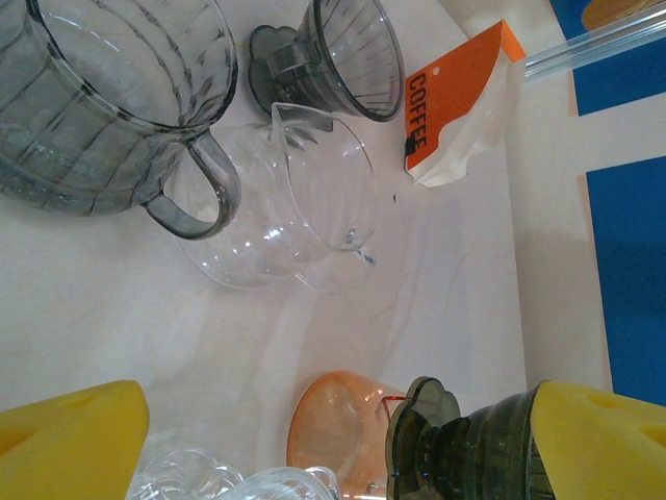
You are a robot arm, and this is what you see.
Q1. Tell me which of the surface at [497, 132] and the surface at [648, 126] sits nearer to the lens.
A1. the surface at [497, 132]

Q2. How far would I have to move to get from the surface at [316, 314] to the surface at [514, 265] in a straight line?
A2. 554 millimetres

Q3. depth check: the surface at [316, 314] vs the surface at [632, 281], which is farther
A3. the surface at [632, 281]

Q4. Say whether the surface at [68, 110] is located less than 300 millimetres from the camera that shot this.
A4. yep

